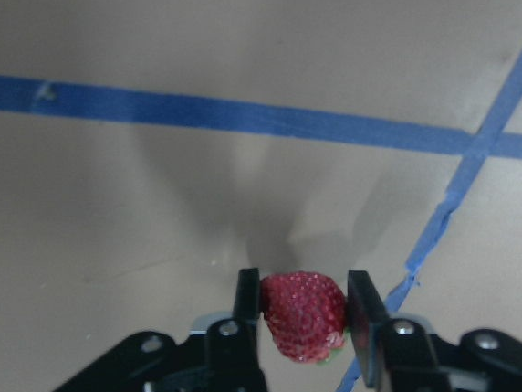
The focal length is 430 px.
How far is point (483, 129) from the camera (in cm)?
14.6
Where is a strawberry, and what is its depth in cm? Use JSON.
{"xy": [301, 302], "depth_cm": 13.8}
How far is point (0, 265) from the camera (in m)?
0.139
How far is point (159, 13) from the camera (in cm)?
10.3
